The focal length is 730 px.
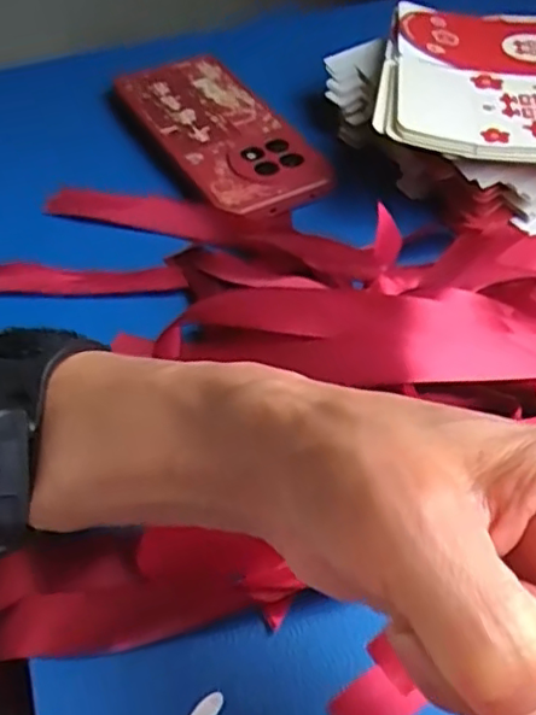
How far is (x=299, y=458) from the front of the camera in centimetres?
16.7

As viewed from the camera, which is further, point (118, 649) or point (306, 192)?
point (306, 192)

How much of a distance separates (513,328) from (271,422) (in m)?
0.15

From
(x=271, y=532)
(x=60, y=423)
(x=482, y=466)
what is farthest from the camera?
(x=60, y=423)

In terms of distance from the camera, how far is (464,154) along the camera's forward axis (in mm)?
365

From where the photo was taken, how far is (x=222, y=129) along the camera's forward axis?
1.436 ft

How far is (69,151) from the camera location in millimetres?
570

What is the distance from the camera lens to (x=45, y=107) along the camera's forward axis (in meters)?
0.52

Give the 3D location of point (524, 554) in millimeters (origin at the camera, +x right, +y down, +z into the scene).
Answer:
(53, 41, 151)

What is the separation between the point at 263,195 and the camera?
400 mm

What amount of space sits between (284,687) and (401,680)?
0.123 ft

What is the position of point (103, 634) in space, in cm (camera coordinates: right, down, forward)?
(-5.2, 8.8, 23.5)

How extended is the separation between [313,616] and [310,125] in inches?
12.66

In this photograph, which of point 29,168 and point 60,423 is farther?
point 29,168

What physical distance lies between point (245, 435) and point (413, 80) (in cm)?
28.4

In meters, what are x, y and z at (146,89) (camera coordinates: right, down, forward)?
(-0.076, -0.169, 0.463)

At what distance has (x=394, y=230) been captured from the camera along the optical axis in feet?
1.11

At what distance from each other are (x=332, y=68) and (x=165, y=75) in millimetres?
107

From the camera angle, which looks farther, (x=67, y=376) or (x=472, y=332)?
(x=472, y=332)

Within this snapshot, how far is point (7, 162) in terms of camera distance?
59.1 cm

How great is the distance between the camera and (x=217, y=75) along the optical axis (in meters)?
0.47

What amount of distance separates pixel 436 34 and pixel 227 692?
15.14 inches

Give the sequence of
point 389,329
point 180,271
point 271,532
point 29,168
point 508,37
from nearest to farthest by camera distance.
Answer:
point 271,532
point 389,329
point 180,271
point 508,37
point 29,168
